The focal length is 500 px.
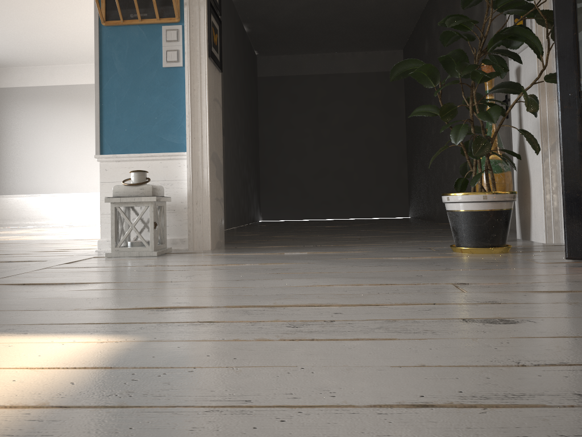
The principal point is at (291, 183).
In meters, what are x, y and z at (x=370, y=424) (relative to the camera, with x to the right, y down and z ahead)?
(0.09, 0.27, 0.58)

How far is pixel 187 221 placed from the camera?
2999 mm

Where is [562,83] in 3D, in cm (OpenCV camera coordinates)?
(109, -40, 201)

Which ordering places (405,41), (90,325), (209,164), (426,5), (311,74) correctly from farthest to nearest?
(311,74), (405,41), (426,5), (209,164), (90,325)

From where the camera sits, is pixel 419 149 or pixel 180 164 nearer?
pixel 180 164

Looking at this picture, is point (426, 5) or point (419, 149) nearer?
point (426, 5)

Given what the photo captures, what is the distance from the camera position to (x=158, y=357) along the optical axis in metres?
0.85

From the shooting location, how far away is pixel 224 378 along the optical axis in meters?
0.74

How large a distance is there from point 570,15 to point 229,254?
1918 millimetres

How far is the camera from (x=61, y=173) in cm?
932

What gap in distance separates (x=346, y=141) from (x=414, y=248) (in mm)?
6371

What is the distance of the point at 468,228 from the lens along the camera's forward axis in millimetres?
2436

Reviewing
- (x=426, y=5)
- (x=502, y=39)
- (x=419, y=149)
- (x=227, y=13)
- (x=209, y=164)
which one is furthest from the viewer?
(x=419, y=149)

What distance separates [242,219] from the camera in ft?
22.9

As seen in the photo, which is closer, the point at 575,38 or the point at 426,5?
the point at 575,38

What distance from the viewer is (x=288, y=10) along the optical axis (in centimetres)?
707

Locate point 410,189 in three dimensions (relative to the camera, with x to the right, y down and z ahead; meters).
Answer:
(2.06, 0.09, 8.69)

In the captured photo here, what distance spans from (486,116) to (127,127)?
2071mm

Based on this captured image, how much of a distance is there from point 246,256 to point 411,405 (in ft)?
6.54

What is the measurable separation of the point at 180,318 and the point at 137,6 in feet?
8.04

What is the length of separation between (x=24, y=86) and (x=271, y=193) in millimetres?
5078

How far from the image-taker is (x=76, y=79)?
938 centimetres

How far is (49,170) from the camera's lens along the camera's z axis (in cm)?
934
